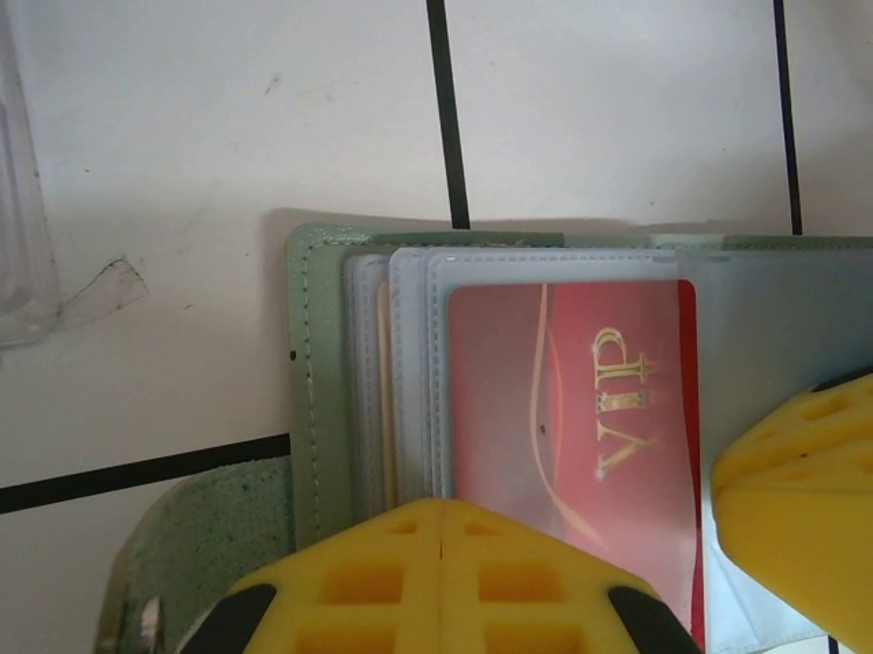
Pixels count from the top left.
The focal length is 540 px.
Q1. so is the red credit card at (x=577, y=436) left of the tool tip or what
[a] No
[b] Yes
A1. a

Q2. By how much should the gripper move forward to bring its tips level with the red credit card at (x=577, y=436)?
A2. 1.2 centimeters

